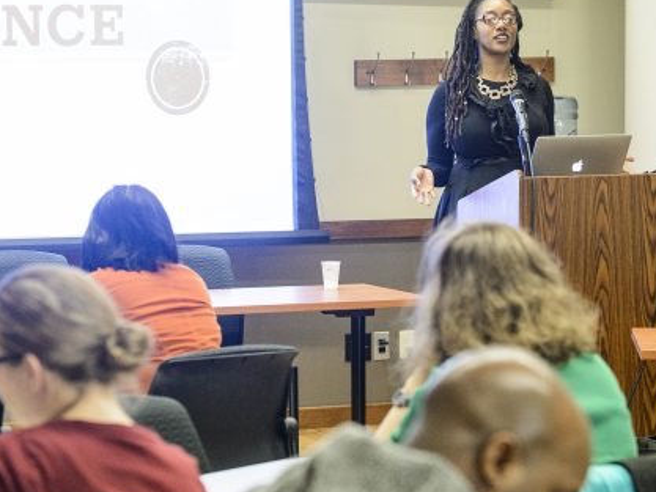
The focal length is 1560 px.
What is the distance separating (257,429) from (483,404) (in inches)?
129

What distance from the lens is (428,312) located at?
2.67 meters

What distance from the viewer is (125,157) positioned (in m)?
7.05

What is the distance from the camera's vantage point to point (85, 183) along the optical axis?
7022 mm

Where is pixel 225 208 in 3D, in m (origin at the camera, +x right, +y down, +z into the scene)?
(-0.47, -0.17, 7.16)

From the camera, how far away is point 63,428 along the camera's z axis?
6.92ft

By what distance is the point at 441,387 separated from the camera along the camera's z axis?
127 cm

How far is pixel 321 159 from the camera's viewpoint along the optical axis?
752cm

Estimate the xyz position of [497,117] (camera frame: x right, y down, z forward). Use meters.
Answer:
(0.60, -0.46, 5.58)

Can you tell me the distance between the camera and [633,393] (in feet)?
17.2

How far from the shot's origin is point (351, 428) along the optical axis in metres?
1.16

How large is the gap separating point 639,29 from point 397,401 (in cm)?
516

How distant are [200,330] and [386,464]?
11.8 feet

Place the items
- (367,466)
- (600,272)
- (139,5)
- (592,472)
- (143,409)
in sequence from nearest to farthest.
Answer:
1. (367,466)
2. (592,472)
3. (143,409)
4. (600,272)
5. (139,5)

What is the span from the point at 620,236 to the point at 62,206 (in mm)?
2855

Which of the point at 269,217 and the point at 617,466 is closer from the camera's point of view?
the point at 617,466

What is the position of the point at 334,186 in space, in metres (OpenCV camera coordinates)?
(0.03, -0.29, 7.54)

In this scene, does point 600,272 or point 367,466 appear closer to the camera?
point 367,466

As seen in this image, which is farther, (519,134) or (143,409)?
(519,134)

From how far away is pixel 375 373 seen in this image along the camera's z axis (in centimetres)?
769

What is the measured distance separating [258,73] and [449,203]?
1750 millimetres

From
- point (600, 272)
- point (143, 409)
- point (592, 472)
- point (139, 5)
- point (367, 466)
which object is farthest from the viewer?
point (139, 5)

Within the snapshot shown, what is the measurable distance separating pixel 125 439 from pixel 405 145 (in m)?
5.59
